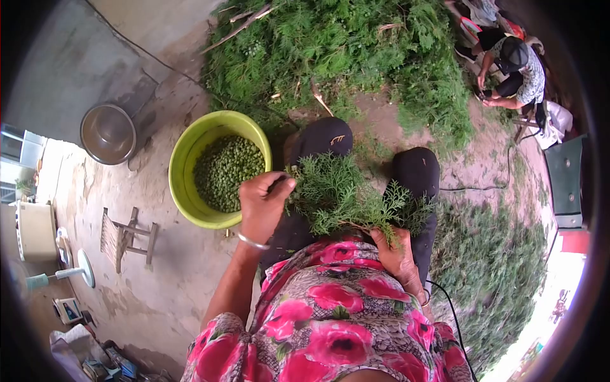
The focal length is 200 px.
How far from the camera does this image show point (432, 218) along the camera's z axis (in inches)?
13.89

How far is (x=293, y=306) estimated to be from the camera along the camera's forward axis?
21.2 cm

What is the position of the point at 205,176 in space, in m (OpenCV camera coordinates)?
(-0.416, -0.033, 0.827)

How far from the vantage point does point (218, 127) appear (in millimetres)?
801

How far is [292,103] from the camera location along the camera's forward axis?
88.5 centimetres

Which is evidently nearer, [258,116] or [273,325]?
[273,325]

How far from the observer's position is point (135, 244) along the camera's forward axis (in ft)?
2.909

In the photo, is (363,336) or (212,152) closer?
(363,336)

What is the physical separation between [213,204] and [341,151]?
646 mm

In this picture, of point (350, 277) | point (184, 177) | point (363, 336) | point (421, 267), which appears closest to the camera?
point (363, 336)

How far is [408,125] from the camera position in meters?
0.810

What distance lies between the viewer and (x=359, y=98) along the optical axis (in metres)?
0.858

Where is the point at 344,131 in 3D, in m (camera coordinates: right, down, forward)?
(0.107, -0.114, 0.417)

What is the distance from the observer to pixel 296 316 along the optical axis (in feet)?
0.617

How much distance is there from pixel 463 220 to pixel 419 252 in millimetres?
673

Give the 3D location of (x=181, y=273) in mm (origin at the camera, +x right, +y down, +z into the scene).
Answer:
(-626, 489, 846)

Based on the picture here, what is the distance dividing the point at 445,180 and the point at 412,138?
278 mm

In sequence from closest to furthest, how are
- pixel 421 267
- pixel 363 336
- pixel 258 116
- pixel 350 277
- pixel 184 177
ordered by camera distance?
pixel 363 336 → pixel 350 277 → pixel 421 267 → pixel 184 177 → pixel 258 116

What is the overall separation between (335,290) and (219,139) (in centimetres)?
82.1

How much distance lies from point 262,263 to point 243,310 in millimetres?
128

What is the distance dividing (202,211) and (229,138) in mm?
353

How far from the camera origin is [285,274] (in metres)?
0.326
